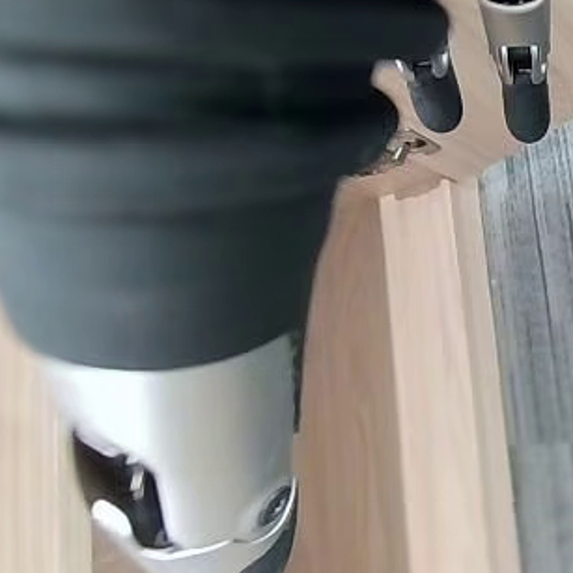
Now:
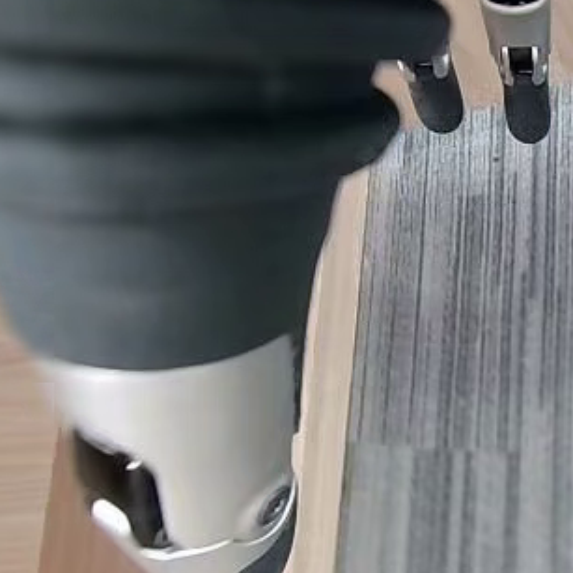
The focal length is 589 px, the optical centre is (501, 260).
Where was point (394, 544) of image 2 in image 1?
[569, 531]
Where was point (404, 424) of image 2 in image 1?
[557, 423]
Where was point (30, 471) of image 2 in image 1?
hidden
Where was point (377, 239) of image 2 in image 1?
[496, 257]
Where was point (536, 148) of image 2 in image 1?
out of view
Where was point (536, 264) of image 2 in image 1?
out of view
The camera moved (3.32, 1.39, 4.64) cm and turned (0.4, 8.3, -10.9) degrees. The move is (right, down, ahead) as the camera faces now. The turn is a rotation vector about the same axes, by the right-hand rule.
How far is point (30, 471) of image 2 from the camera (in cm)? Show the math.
Same point in image 1: hidden, so can't triangulate
Depth ≈ 66.0 cm
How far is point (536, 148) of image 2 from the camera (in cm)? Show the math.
Same point in image 1: out of view, so can't triangulate
Depth ≈ 67.0 cm
